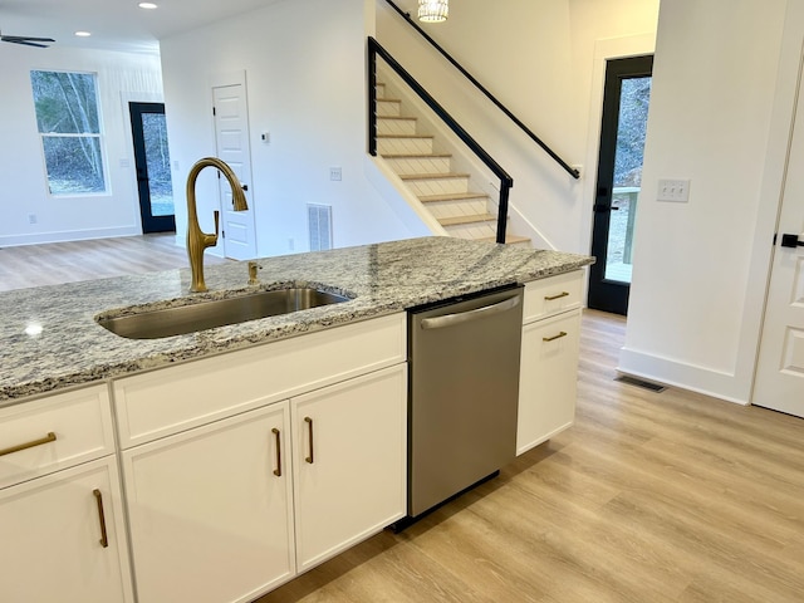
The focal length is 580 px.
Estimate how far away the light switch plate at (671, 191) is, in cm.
332.4
